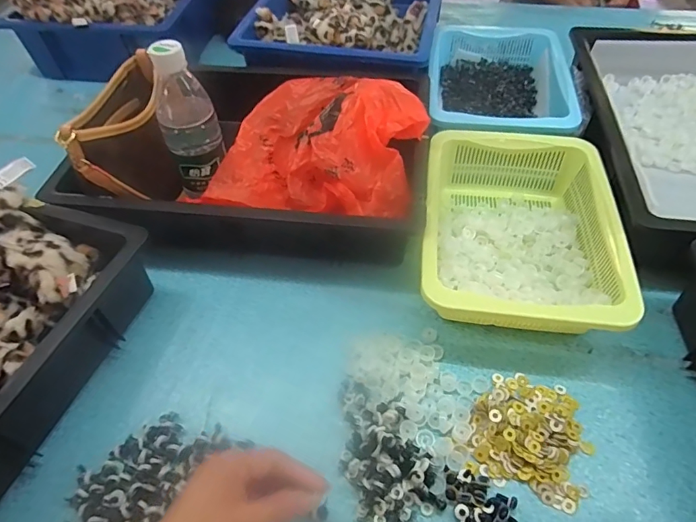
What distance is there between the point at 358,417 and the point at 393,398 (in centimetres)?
3.8

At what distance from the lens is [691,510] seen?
1.270 ft

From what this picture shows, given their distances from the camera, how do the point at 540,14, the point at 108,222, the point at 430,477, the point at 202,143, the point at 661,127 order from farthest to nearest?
the point at 540,14 > the point at 661,127 > the point at 202,143 > the point at 108,222 > the point at 430,477

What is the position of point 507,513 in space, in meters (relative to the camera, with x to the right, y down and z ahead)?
(0.134, 0.213, 0.382)

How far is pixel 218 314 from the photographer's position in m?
0.520

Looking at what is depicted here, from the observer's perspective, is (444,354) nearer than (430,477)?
No

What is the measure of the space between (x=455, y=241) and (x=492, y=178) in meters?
0.144

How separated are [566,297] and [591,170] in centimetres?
17.5

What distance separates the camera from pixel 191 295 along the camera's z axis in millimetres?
536

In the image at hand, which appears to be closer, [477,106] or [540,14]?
[477,106]

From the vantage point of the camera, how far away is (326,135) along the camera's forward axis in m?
0.564

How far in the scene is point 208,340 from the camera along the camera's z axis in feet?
1.635

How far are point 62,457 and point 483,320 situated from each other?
0.430m

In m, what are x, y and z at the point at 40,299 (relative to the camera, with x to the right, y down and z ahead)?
(-0.296, 0.037, 0.438)

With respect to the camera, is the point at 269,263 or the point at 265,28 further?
the point at 265,28

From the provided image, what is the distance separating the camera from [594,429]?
1.412 ft

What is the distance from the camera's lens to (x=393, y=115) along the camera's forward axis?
0.547 m

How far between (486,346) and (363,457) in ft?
0.585

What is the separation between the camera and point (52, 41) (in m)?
0.787

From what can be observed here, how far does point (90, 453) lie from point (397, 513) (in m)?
0.280

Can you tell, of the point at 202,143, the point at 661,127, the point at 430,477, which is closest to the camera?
the point at 430,477

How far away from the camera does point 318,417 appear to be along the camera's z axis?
1.433ft

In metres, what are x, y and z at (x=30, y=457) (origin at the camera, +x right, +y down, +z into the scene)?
(-0.289, 0.179, 0.413)
